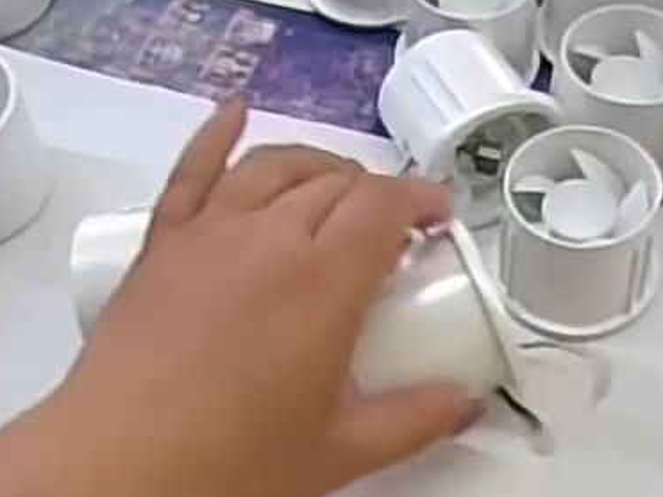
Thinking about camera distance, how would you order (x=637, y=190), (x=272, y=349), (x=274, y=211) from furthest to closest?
(x=637, y=190)
(x=274, y=211)
(x=272, y=349)

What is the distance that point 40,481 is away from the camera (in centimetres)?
26.8

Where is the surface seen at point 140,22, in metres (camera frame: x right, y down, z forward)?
(-0.085, -0.100, 0.499)

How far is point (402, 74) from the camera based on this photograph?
40.9cm

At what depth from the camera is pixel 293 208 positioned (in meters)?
0.322

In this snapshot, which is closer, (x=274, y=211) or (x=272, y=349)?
(x=272, y=349)

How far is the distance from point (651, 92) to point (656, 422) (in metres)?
0.119

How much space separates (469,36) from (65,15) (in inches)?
7.54

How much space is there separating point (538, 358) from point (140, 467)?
0.164 metres

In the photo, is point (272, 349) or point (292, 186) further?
point (292, 186)

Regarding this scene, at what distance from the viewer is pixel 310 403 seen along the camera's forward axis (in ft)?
0.973

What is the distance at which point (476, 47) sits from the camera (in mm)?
419

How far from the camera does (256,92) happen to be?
0.468 metres

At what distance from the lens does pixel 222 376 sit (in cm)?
28.5

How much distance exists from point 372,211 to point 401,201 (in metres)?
0.013

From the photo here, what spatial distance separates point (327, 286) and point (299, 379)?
25 mm

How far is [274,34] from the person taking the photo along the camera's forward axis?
488 mm

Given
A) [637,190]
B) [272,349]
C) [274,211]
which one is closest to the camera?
[272,349]

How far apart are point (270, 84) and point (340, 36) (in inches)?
1.58

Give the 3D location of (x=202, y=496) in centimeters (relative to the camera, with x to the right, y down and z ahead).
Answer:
(-3.2, 6.2, 28.5)

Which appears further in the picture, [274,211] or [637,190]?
[637,190]

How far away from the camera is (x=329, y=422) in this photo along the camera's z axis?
0.301 meters

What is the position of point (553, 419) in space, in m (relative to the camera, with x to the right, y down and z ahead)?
(0.075, 0.058, 0.384)
